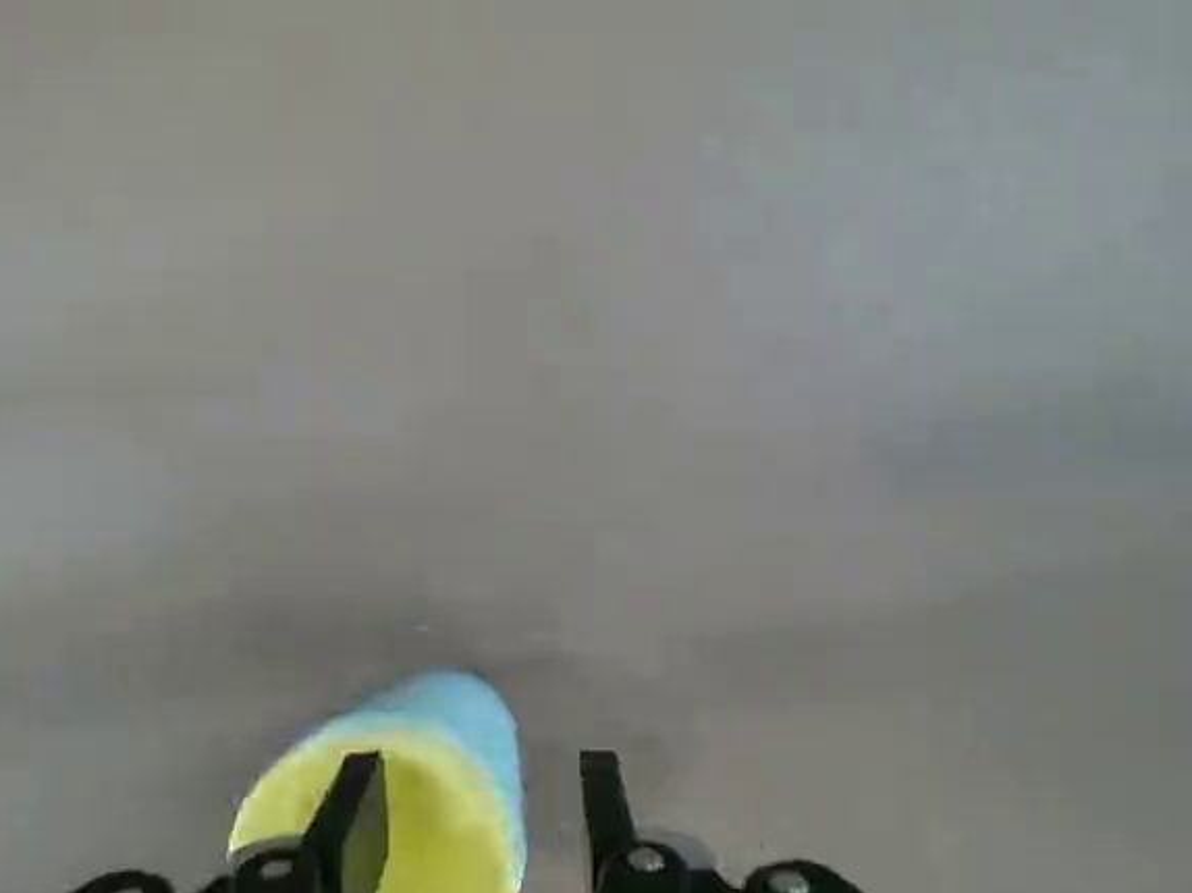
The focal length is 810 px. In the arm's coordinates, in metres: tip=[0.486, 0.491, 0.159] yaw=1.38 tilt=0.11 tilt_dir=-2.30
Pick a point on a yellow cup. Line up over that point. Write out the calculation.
Yellow cup: at (426, 840)
Where the gripper would land: (547, 622)
Error right in the picture: about -0.021 m
Error up in the picture: about -0.029 m
Picture right, in the arm's axes = (cos(yaw), sin(yaw)) = (cos(1.38), sin(1.38)) = (0.190, 0.982)
Picture up, in the arm's axes = (-sin(yaw), cos(yaw)) = (-0.982, 0.190)
Move = error right * picture right + error up * picture up = -0.021 * (0.190, 0.982) + (-0.029) * (-0.982, 0.190) = (0.024, -0.026) m
Goal = tip + move = (0.486, 0.491) + (0.024, -0.026) = (0.510, 0.465) m
Length of the move = sqrt(0.024^2 + (-0.026)^2) = 0.035 m
Lined up already (within 0.02 m)? 0.035 >= 0.02, so no
